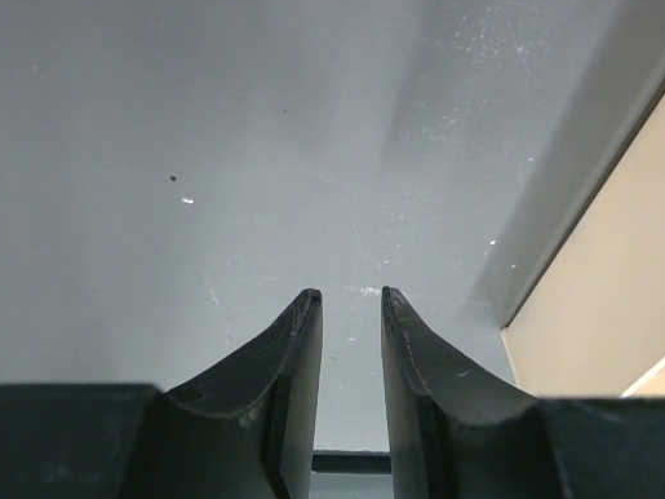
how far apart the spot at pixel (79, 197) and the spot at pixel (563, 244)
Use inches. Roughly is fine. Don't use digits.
Eight inches
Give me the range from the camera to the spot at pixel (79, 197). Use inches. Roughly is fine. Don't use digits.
Eight inches
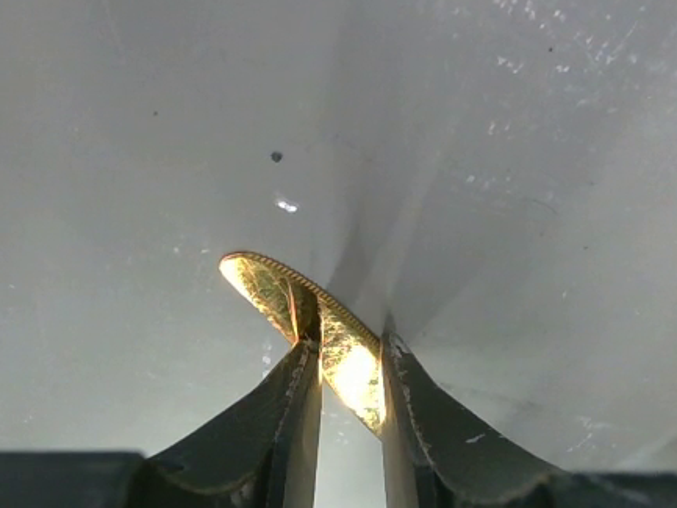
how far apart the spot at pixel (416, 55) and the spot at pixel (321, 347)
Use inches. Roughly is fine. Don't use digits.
Three inches
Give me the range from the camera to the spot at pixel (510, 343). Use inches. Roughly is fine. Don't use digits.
Six inches
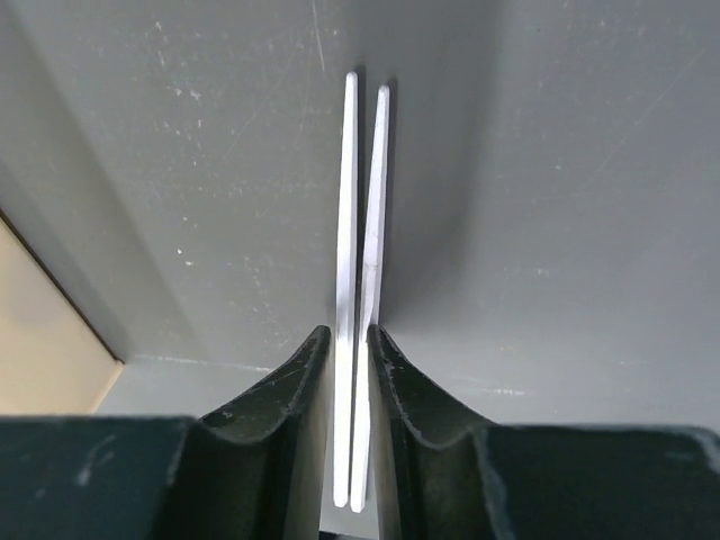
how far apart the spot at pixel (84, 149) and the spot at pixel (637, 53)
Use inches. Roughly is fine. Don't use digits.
Six inches
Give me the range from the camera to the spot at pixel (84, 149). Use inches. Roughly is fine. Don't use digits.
Five inches
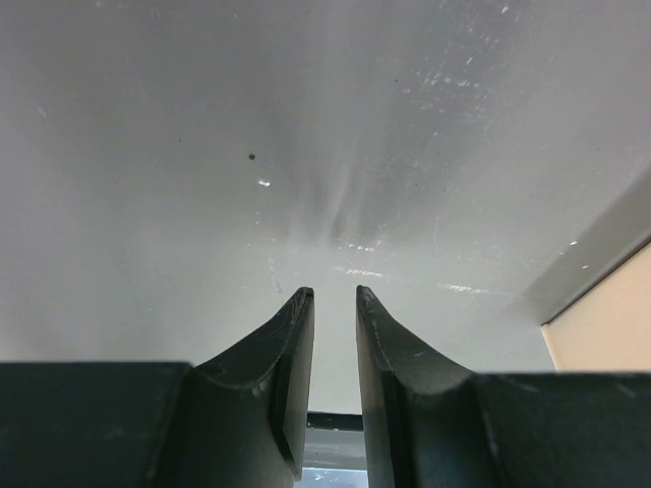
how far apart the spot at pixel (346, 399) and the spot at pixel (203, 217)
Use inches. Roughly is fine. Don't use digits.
Eight inches
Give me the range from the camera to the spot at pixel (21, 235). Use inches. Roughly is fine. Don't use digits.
Six inches
